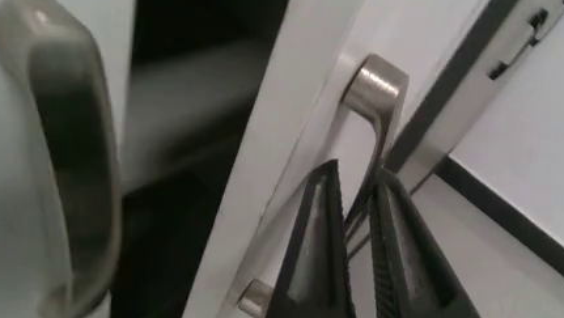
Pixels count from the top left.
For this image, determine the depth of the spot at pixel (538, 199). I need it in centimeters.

95.1 centimeters.

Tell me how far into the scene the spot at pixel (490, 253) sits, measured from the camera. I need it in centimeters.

97.6 centimeters.

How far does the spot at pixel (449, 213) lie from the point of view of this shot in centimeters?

102.8 centimeters.

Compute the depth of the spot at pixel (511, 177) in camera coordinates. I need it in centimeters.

97.5 centimeters.

